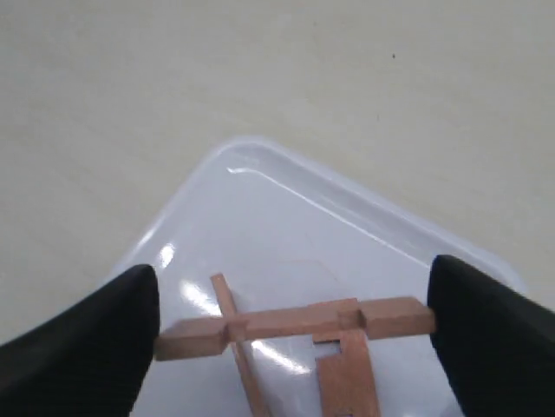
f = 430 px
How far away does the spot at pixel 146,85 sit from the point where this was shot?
31.1 cm

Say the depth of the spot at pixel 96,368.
8.6 cm

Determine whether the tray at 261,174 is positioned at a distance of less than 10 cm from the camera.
No

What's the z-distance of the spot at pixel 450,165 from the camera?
25.9 cm

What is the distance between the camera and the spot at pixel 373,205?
24.4 cm

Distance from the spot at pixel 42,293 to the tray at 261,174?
14.2 cm

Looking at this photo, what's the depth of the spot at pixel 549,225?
23.5 cm

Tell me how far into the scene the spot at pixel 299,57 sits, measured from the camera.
31.4 cm

